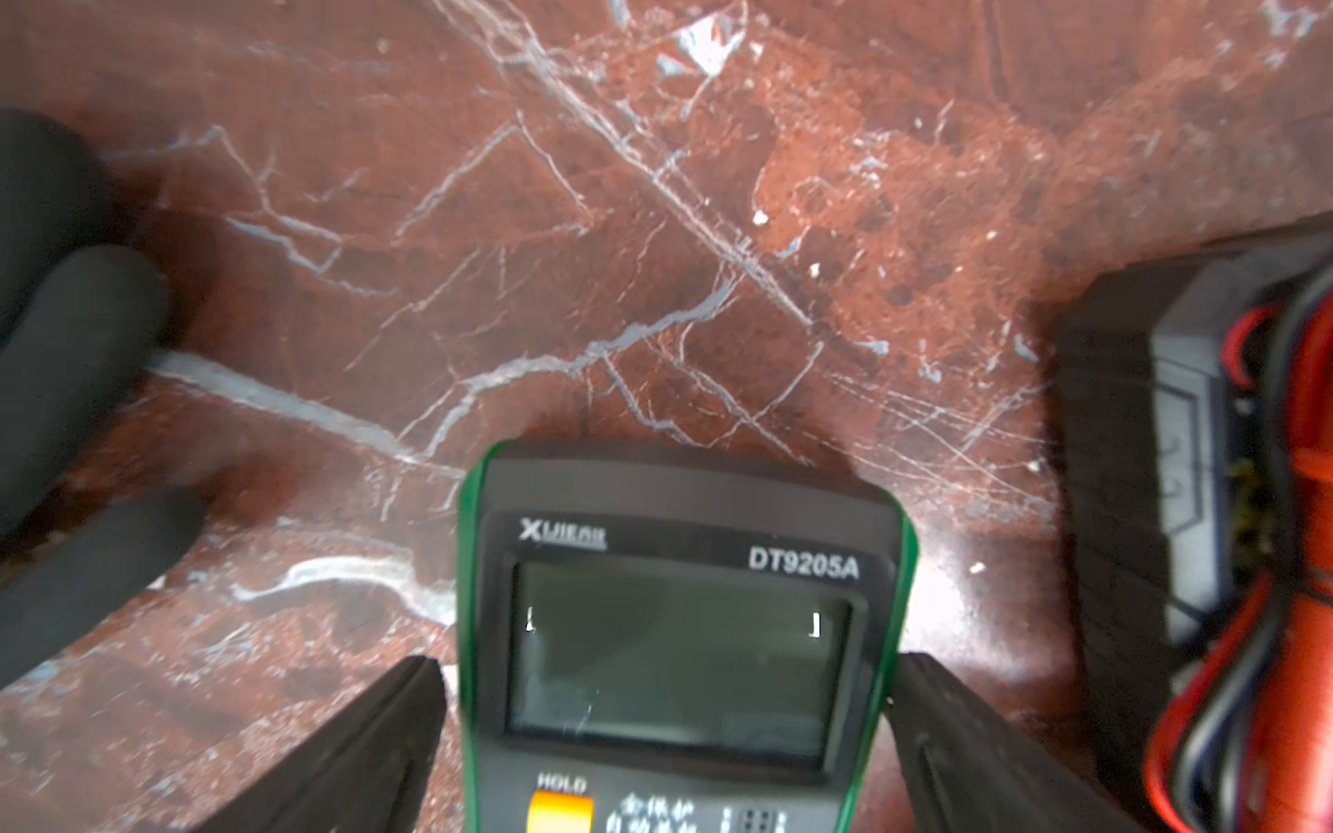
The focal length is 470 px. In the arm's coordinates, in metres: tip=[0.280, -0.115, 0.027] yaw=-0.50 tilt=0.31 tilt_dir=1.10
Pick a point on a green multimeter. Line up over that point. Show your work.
Green multimeter: pixel (686, 504)
Going straight down, the gripper lands at: (663, 678)
Gap right in the picture: about 0.005 m
Gap up in the picture: about 0.037 m
Picture right, in the arm's axes = (cos(yaw), sin(yaw)) = (cos(-0.50), sin(-0.50)) = (0.878, -0.479)
Picture up, in the arm's axes = (-sin(yaw), cos(yaw)) = (0.479, 0.878)
Move = gap right * picture right + gap up * picture up = 0.005 * (0.878, -0.479) + 0.037 * (0.479, 0.878) = (0.022, 0.030) m
Target = tip + move = (0.280, -0.115) + (0.022, 0.030) = (0.302, -0.085) m
Distance to move = sqrt(0.022^2 + 0.030^2) = 0.037 m
Lined up before the move (within 0.02 m)? 0.037 >= 0.02, so no
